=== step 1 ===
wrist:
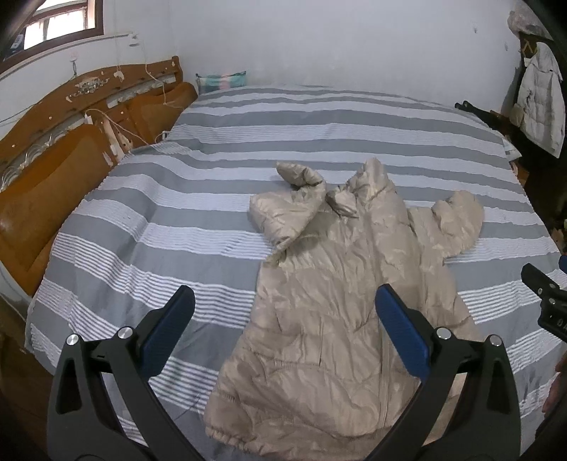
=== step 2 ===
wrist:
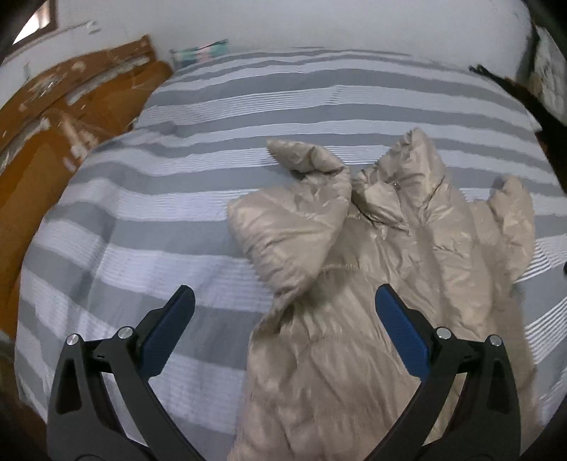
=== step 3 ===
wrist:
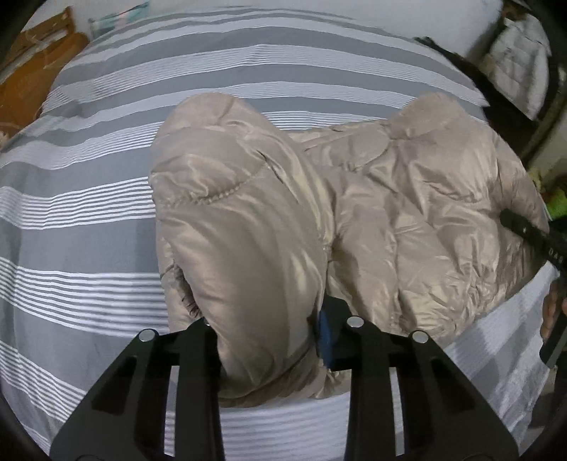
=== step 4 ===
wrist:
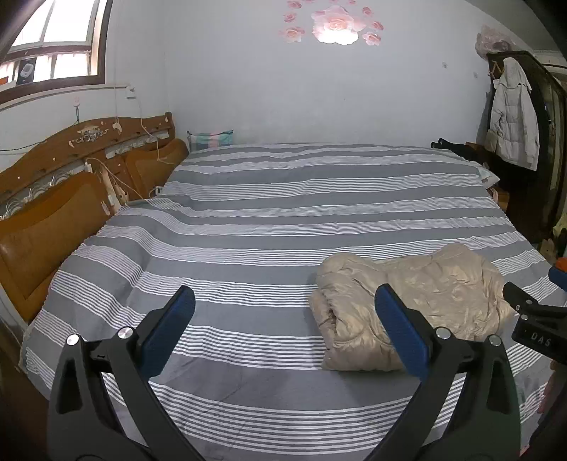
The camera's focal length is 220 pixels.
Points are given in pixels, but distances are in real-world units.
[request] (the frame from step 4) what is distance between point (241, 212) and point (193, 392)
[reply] About 82.5 centimeters.
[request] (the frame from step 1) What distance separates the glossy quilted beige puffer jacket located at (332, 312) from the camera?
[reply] About 32.6 centimeters.
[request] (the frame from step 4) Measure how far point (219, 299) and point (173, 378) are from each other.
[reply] About 25.2 centimeters.
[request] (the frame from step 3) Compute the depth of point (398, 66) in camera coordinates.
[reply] About 60.4 centimeters.
